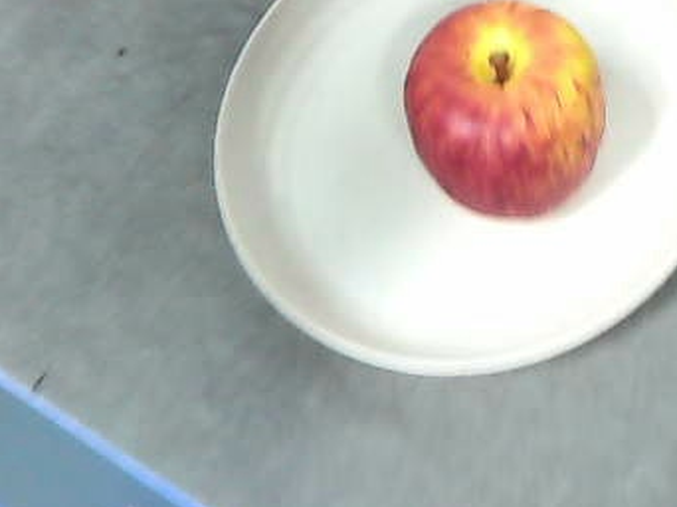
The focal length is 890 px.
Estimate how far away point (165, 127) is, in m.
0.396
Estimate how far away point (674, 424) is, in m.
0.325
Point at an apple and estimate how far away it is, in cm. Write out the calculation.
Position in the image: (503, 84)
Endpoints: (484, 3), (527, 217)
Size in pixels = √((527 - 484)² + (217 - 3)²) = 218 px
Real size ≈ 7.4 cm
Distance = focal length · real size / size in pixels = 890 · 7.4 / 218 = 30.2 cm
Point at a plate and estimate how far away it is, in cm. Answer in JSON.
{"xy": [410, 282], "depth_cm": 35.4}
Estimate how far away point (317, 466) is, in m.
0.348
